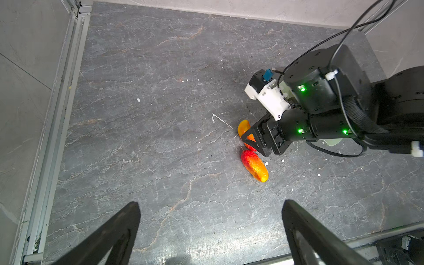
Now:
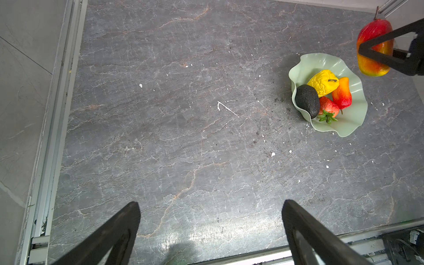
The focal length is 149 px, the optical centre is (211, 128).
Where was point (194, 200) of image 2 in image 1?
[190, 212]
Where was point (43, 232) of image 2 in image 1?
[36, 250]
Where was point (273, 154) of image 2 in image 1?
[266, 163]
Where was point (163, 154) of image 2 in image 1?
[159, 166]
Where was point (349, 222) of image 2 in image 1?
[342, 230]
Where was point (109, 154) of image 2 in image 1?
[106, 167]
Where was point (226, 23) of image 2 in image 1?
[219, 41]
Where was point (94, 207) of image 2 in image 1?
[89, 221]
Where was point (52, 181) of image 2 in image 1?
[47, 196]
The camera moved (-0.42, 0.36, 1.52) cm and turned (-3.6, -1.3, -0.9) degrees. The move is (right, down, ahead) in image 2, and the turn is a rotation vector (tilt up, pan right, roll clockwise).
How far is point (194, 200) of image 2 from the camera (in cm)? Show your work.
Match in image 1: (190, 212)
Lens distortion: small, but non-square pixels can throw off triangulation
Depth ~ 33.2 cm
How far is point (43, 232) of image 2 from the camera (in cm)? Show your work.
Match in image 1: (36, 250)
Lens distortion: small, but non-square pixels can throw off triangulation
Depth ~ 29.5 cm
